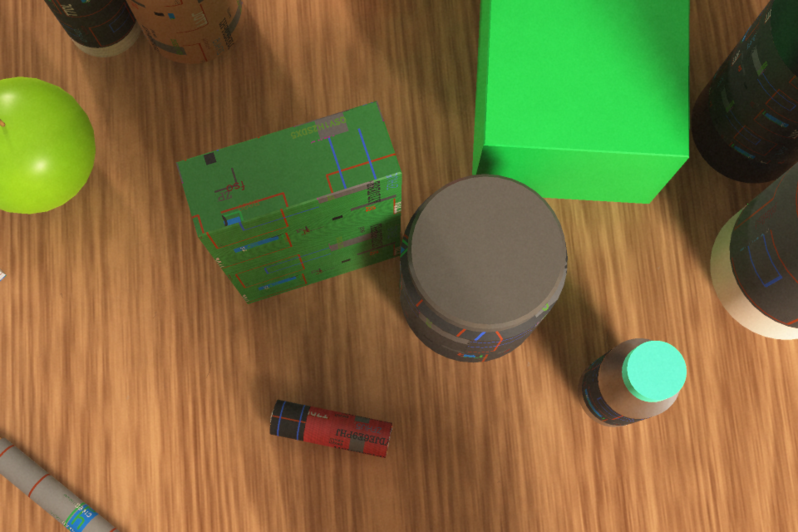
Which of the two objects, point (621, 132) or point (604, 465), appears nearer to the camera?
point (621, 132)

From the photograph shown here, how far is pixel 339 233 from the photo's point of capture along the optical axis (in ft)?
1.888

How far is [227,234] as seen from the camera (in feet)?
1.672

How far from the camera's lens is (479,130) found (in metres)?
0.638

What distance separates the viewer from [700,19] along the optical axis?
2.331ft

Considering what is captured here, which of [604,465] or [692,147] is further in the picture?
[692,147]

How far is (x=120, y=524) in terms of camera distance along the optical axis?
64.1cm

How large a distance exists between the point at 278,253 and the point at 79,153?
0.490 ft

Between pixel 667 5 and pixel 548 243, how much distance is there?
0.528 feet

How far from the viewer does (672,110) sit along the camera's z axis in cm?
59.5

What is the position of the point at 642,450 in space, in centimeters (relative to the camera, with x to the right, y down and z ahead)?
(14.6, 11.1, 65.2)

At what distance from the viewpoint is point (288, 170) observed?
50.4 cm

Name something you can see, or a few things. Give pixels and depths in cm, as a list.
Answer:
- bottle (632, 382): 54.7 cm
- box (298, 202): 50.1 cm

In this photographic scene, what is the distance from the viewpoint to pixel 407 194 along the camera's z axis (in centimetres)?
68.4

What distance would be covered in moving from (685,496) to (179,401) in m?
0.308

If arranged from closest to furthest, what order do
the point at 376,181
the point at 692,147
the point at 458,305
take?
the point at 376,181, the point at 458,305, the point at 692,147

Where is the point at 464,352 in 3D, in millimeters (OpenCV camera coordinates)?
(37, 49, 618)

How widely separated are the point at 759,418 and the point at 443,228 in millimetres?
244
